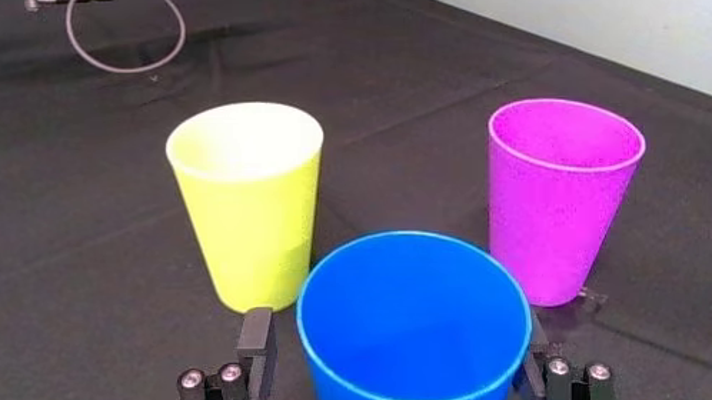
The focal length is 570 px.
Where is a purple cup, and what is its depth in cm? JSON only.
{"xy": [565, 225], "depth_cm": 22.7}
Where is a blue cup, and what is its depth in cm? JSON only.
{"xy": [415, 325], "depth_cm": 19.9}
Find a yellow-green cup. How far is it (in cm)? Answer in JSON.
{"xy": [243, 157], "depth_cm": 26.4}
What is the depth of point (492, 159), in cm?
24.3
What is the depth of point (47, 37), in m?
0.566
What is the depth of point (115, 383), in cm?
22.7
